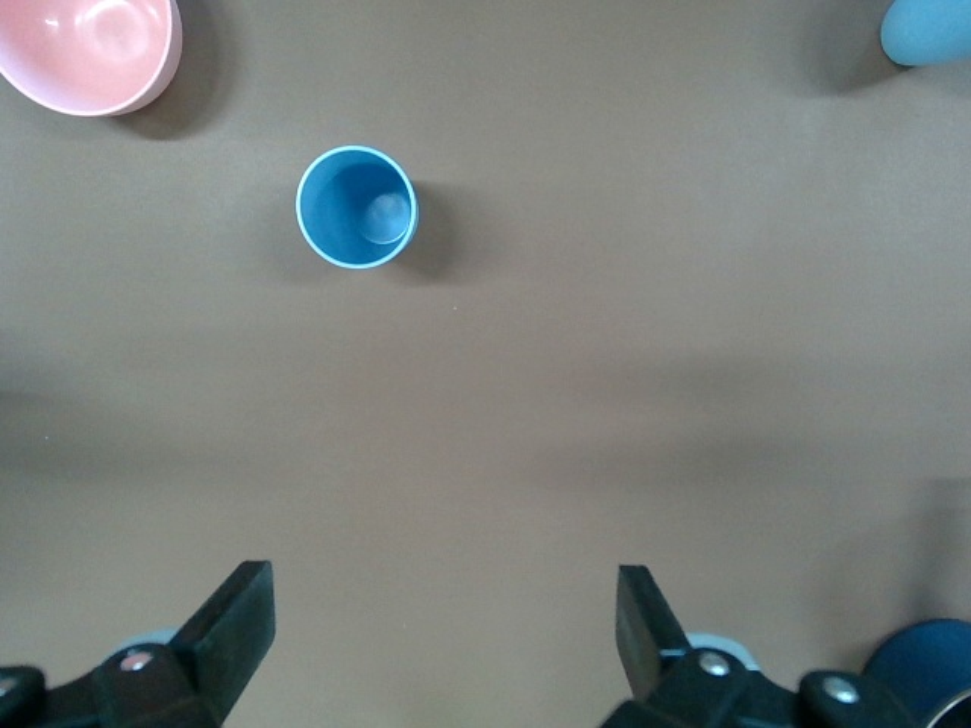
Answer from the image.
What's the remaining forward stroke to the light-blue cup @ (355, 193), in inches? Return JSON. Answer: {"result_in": 12.6}
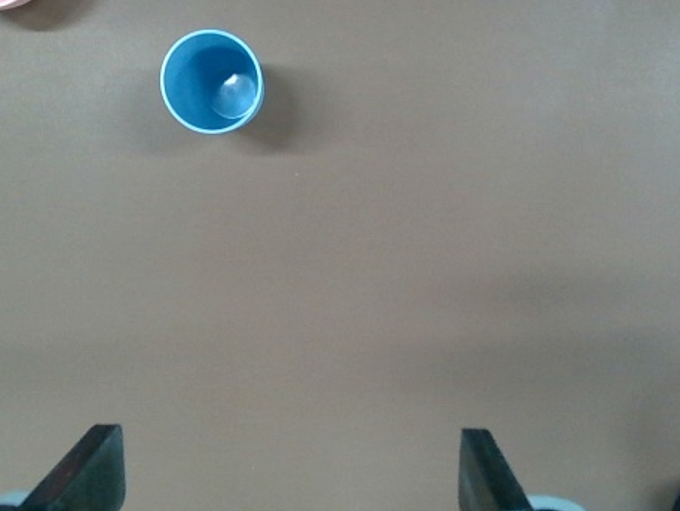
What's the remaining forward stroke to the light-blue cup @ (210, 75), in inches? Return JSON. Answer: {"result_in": 15.1}
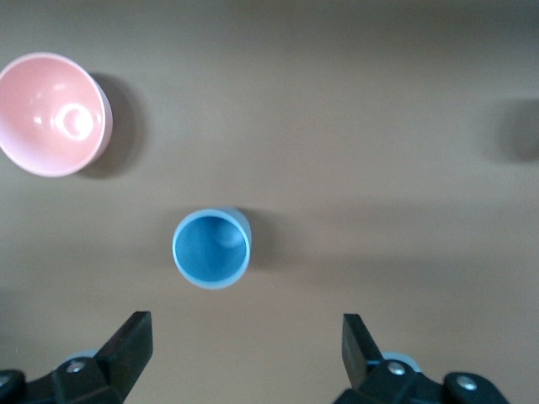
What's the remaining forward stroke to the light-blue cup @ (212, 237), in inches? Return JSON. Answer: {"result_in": 10.2}
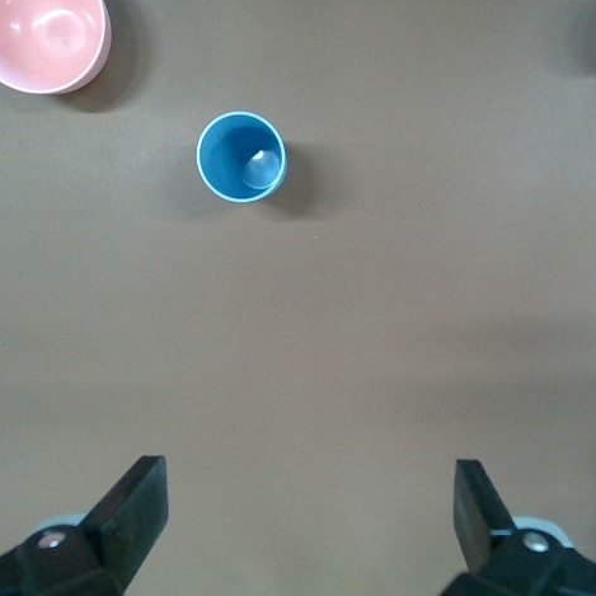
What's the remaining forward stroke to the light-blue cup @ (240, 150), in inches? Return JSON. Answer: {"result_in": 14.8}
